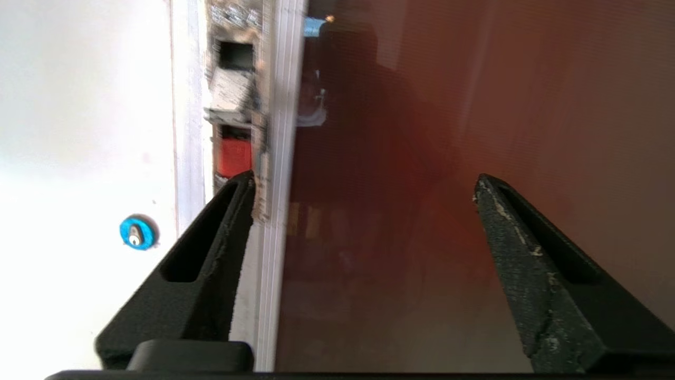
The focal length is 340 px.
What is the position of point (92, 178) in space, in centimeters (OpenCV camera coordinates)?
(-32.3, -1.6, 44.4)

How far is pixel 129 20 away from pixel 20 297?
0.458 meters

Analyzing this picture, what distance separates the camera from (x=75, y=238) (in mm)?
478

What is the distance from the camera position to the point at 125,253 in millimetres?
479

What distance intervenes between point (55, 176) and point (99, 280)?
0.159 metres

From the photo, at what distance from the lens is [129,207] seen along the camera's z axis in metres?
0.453

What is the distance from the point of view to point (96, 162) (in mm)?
436

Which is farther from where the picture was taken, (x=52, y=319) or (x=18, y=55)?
(x=52, y=319)

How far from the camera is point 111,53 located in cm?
38.7

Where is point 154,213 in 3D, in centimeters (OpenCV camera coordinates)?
(-24.6, 3.0, 45.2)

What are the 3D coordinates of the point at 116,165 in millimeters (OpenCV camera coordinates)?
(-285, -31, 434)

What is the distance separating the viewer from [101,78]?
39.8 cm

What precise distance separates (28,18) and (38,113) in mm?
106

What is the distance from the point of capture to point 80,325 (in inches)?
20.90

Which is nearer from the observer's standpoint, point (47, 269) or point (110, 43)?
point (110, 43)

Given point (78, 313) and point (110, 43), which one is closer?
point (110, 43)

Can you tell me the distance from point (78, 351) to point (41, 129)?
360mm

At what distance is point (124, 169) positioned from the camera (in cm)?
43.5

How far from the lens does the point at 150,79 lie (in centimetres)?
39.2

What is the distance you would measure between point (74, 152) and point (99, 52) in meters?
0.135

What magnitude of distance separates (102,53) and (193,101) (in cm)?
11.8
